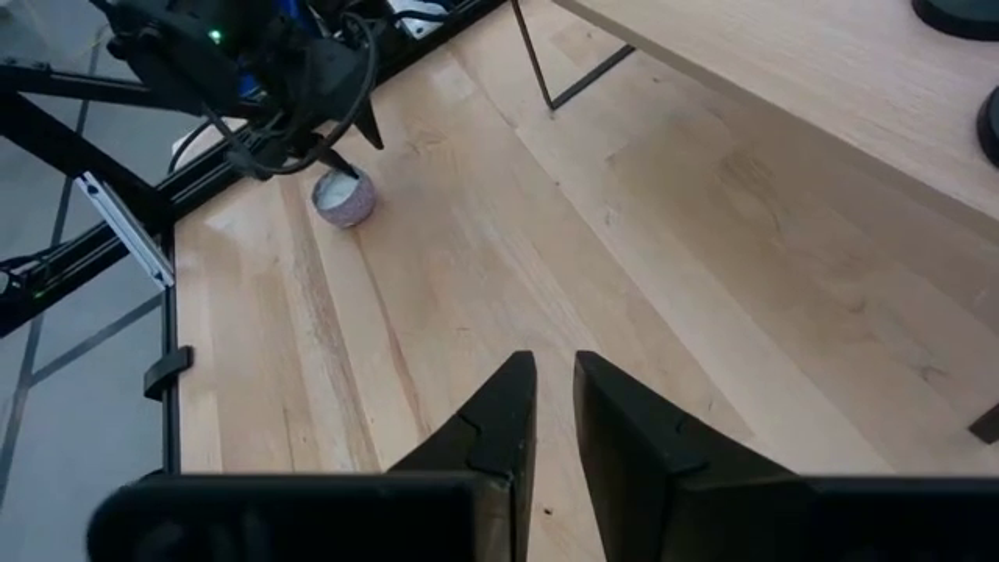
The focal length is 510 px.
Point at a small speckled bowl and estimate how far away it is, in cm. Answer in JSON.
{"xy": [345, 197], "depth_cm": 49.6}
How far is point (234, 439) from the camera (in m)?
0.44
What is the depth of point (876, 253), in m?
0.32
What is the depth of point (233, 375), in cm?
48.0
